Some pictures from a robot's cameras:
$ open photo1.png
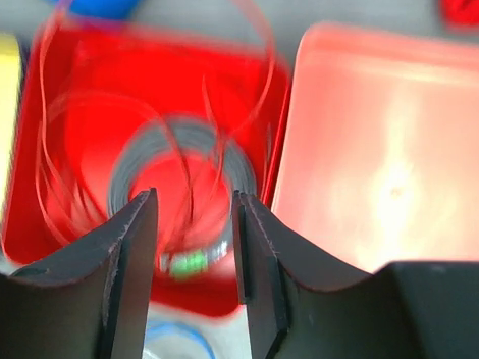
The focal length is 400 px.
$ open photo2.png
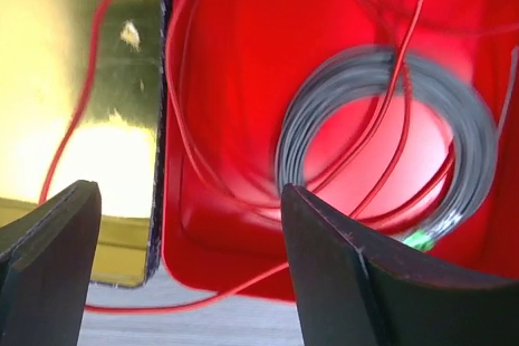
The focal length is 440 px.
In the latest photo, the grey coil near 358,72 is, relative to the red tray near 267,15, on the right.
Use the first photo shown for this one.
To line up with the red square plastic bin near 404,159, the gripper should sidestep right.
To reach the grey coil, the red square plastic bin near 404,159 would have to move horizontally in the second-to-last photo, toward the left.
